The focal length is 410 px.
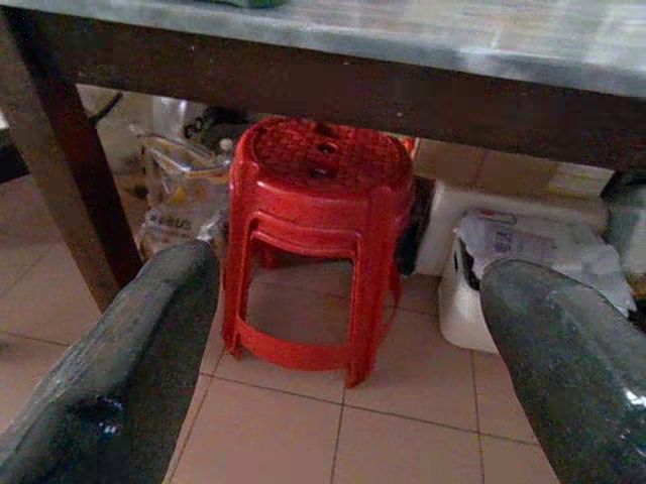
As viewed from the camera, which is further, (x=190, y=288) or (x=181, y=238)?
(x=181, y=238)

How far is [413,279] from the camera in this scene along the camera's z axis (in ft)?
3.581

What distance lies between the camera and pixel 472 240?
2.788 feet

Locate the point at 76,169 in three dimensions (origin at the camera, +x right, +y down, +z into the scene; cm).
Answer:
(-31.7, -8.9, 51.2)

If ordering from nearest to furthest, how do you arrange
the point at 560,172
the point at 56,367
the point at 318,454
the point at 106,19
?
the point at 56,367 → the point at 106,19 → the point at 318,454 → the point at 560,172

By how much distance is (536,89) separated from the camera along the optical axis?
338 millimetres

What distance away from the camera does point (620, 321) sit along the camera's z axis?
0.223ft

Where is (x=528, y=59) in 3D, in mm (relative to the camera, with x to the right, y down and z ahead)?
(153, -139, 313)

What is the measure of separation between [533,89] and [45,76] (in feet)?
1.567

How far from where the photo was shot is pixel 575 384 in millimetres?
67

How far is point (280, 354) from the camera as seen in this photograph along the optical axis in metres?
0.788

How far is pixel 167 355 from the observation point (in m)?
0.069

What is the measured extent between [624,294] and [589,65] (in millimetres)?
642

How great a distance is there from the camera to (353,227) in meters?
0.609

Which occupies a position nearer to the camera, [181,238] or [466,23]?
[466,23]

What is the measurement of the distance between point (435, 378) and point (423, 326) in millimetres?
132

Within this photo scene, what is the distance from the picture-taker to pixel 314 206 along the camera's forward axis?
1.924 feet

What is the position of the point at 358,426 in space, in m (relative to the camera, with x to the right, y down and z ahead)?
(0.061, 0.372, 0.820)

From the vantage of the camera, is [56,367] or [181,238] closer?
[56,367]

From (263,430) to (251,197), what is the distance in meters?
0.470

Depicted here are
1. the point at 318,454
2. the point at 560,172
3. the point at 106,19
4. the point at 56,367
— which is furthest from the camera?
the point at 560,172

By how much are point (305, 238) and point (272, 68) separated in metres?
0.295

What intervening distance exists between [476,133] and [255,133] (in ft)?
1.362
